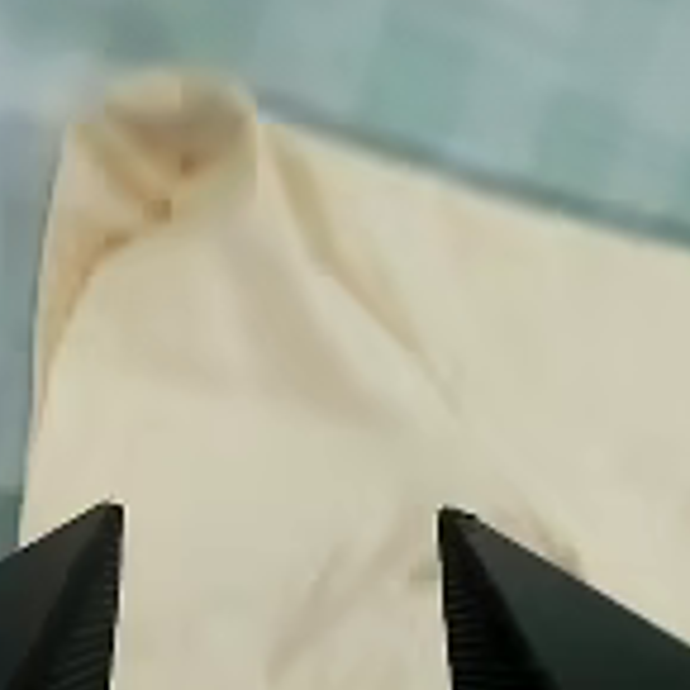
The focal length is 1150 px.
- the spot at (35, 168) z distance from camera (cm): 25.6
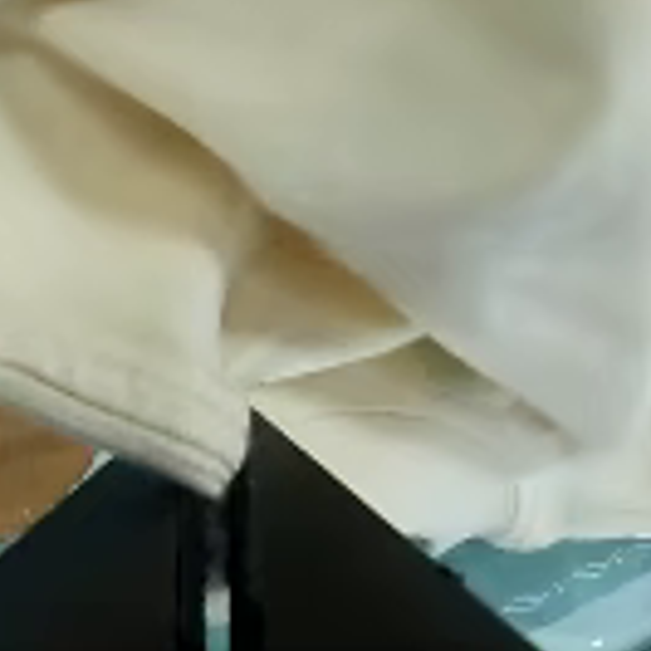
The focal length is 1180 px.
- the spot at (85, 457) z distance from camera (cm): 21.4
